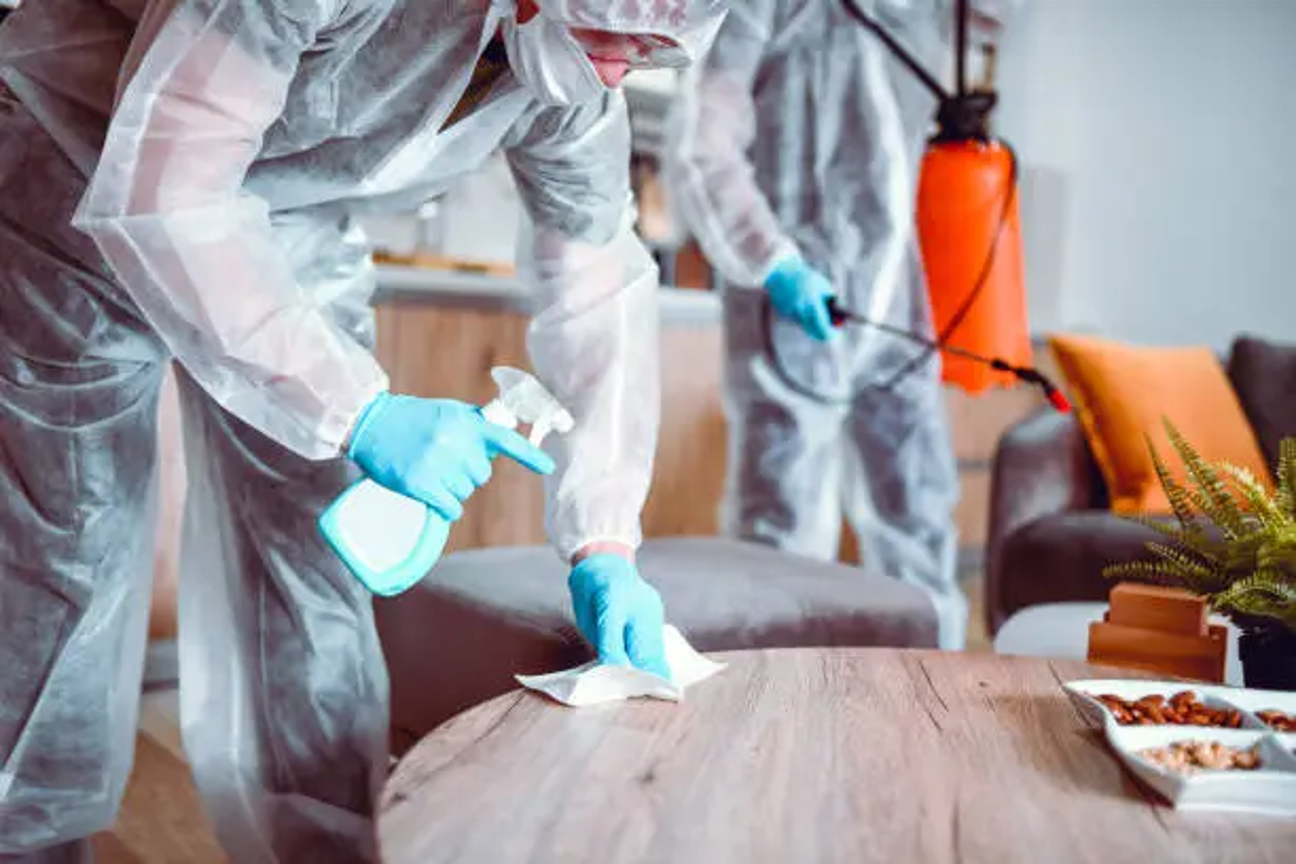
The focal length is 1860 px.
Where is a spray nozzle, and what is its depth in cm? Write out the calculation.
Location: (994, 363)
Opposite edges: (824, 301), (1070, 403)
Size in the image = sqrt((1070 - 824)^2 + (403 - 301)^2) = 266 px
Actual size ≈ 36.6 cm
Depth = focal length * actual size / size in the image = 1860 * 36.6 / 266 = 255.9 cm
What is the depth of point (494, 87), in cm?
187.0
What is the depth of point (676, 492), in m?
3.640
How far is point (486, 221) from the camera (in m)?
4.172
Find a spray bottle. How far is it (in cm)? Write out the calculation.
Location: (411, 524)
Opposite edges: (348, 566), (547, 390)
Size in the image = sqrt((547 - 348)^2 + (566 - 390)^2) = 266 px
Actual size ≈ 24.8 cm
Depth = focal length * actual size / size in the image = 1860 * 24.8 / 266 = 173.4 cm
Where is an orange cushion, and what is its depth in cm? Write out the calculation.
Location: (1142, 407)
Opposite edges: (1049, 342), (1271, 473)
Size in the image = sqrt((1271 - 1049)^2 + (473 - 342)^2) = 258 px
Actual size ≈ 43.6 cm
Depth = focal length * actual size / size in the image = 1860 * 43.6 / 258 = 314.3 cm
